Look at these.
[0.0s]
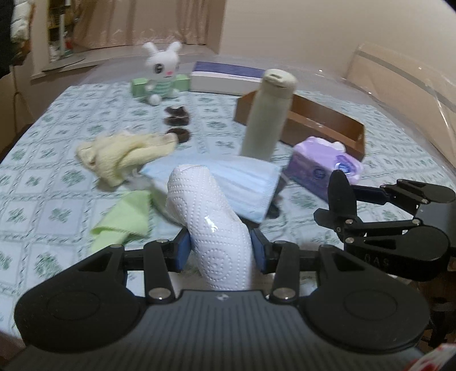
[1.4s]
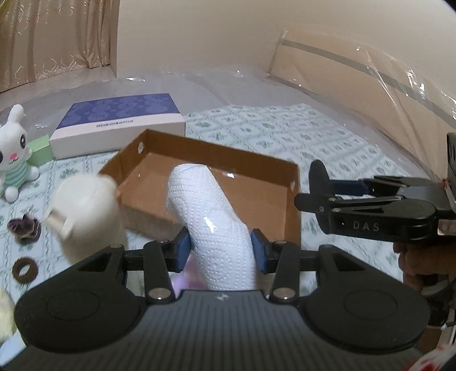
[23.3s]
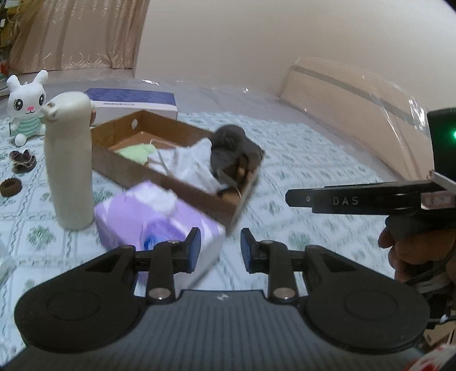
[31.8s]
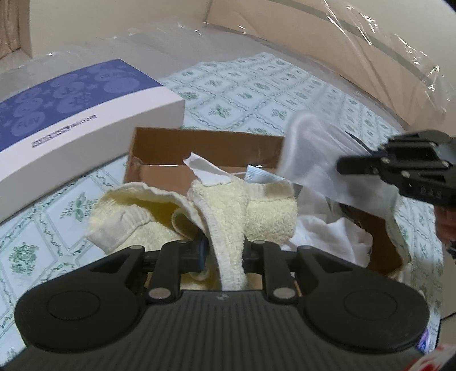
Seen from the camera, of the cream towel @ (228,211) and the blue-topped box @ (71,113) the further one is the blue-topped box.
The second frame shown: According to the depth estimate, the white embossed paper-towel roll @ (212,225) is 13.1 centimeters from the camera.
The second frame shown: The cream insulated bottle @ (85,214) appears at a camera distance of 12.1 centimeters.
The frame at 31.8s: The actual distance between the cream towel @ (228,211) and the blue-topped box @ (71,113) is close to 25.9 centimeters.
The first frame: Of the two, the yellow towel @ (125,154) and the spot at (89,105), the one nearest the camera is the yellow towel @ (125,154).
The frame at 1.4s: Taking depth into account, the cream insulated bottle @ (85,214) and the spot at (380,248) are 48.1 centimeters apart.
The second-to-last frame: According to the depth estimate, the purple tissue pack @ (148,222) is 20.3 centimeters from the camera.
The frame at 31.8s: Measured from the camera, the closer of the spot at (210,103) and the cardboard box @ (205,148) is the cardboard box @ (205,148).
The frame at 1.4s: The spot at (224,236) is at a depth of 12.6 centimeters.
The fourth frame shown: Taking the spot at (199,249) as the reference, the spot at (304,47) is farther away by 92.3 centimeters.
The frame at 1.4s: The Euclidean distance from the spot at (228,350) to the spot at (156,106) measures 60.8 centimeters.
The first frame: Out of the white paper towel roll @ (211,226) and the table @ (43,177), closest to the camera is the white paper towel roll.
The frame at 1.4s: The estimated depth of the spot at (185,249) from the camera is 11.8 centimeters.
